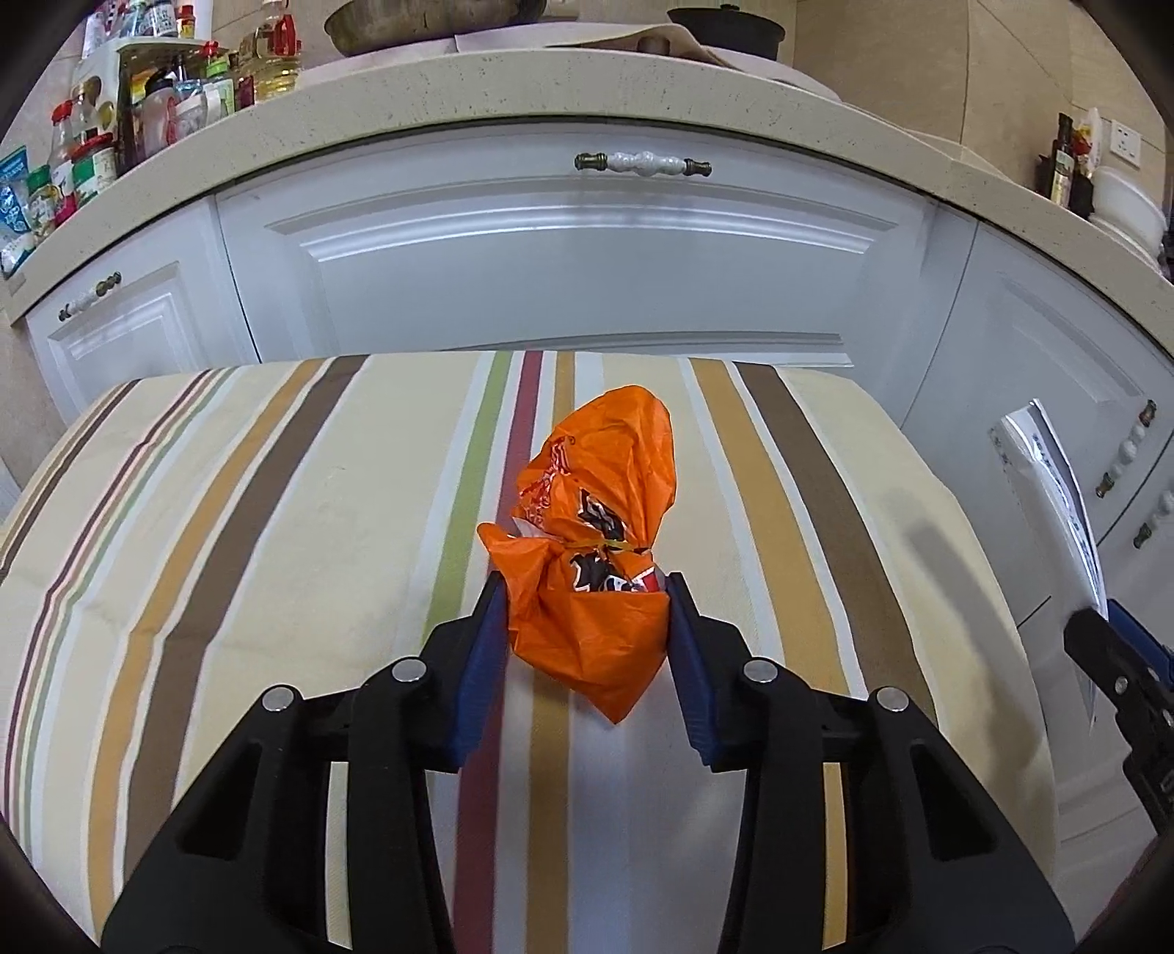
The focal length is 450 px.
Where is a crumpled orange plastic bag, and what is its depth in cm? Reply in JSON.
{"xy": [599, 544], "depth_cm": 11.7}
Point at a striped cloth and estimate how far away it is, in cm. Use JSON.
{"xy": [257, 514], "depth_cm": 18.3}
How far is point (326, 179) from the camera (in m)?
0.273
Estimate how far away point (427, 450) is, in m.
0.220
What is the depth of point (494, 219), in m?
0.343
